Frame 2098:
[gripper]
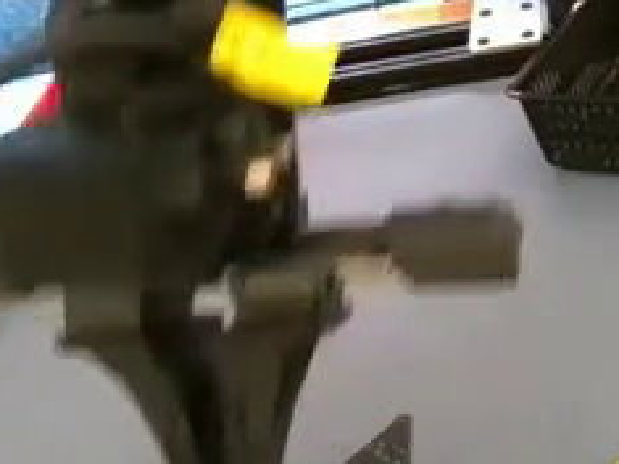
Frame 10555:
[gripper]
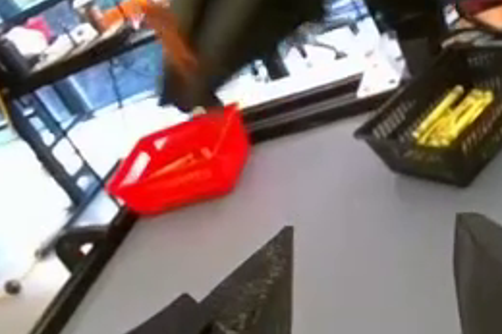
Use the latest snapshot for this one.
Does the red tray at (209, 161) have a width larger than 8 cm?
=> Yep
